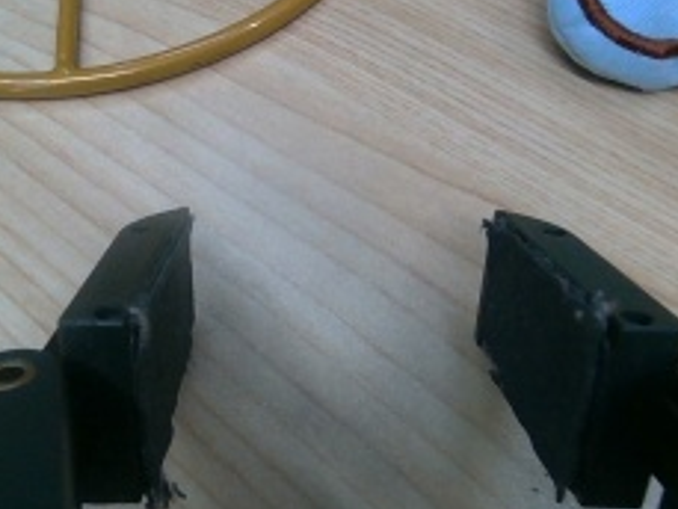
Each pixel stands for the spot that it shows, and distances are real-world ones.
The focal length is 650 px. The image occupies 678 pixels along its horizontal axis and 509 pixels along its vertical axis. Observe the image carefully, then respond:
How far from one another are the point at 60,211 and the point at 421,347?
0.071 meters

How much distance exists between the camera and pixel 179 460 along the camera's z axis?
99 mm

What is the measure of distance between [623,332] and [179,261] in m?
0.053

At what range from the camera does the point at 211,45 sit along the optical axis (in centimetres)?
13.6

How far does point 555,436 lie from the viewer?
0.078 meters

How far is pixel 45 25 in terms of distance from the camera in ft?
0.461

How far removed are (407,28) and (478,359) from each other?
0.079 m

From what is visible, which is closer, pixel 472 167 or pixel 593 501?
pixel 593 501

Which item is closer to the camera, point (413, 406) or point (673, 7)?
point (413, 406)

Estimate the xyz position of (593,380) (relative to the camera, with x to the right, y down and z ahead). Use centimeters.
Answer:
(2.7, 1.3, 7.1)

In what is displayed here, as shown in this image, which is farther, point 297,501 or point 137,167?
point 137,167

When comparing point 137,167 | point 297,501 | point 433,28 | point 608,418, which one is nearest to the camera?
point 608,418

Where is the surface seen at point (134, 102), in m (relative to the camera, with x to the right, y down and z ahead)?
(-0.043, -0.032, 0.132)

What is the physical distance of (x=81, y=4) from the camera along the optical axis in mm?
145

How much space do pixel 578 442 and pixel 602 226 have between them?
2.50 inches

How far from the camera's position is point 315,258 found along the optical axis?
0.117m

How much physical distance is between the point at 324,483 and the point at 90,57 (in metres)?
0.102

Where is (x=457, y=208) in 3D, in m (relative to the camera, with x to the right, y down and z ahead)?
(0.022, -0.009, 0.126)

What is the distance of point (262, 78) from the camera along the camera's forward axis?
13.8 cm

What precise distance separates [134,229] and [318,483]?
47 mm

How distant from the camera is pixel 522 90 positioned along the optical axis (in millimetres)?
141

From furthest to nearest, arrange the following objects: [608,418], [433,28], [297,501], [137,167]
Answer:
[433,28]
[137,167]
[297,501]
[608,418]

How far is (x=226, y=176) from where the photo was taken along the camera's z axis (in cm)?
12.5
